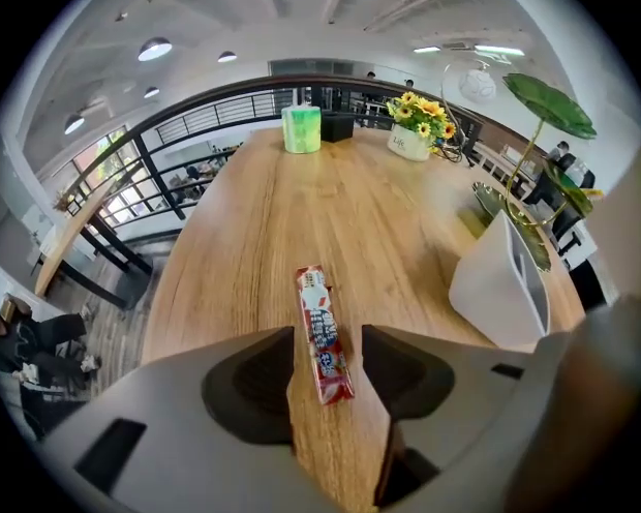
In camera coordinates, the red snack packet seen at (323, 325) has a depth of 0.125 m.
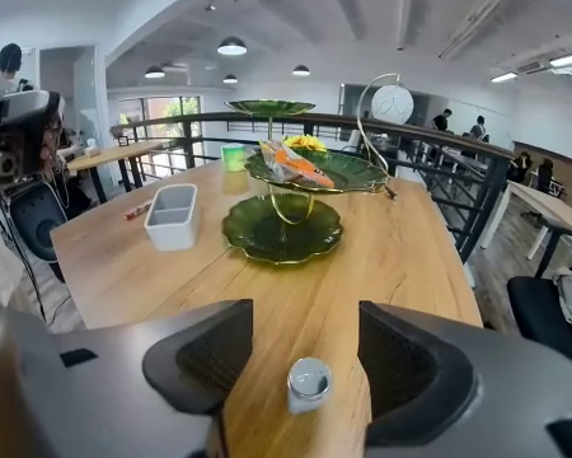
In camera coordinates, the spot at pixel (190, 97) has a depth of 4.563 m.
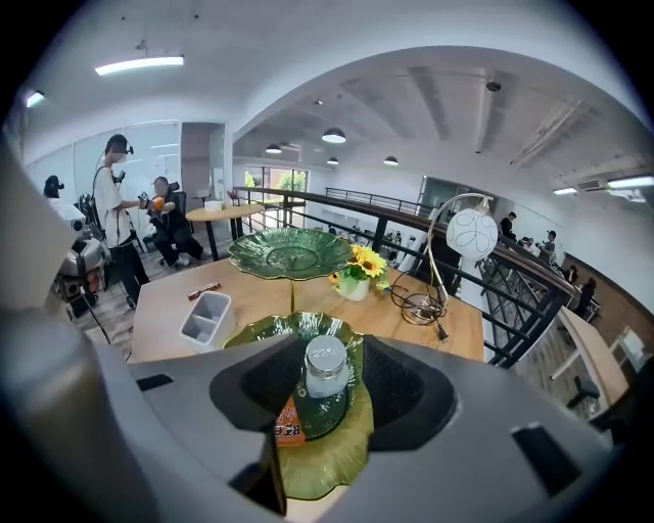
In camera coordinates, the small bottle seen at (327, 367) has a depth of 0.099 m.
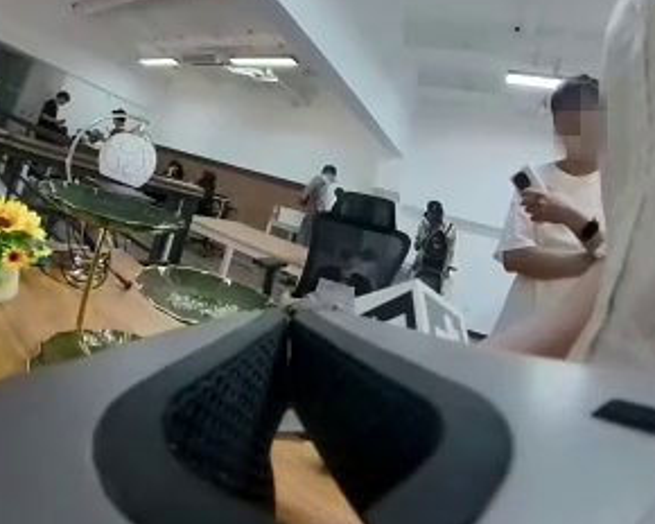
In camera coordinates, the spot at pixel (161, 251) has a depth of 1.677 m.
